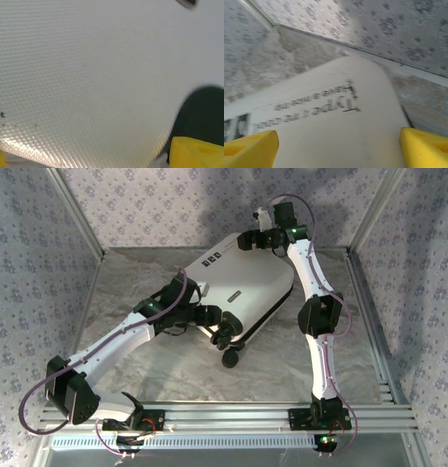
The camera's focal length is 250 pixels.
Sideways adjustment for the wheel @ (x=217, y=115) (inches)? Number only. Count right as positive.
Answer:
3.0
Robot, how far forward along the gripper's axis is the wheel @ (x=217, y=115) from your fingertips (inches)? Number only.
Answer:
1.7
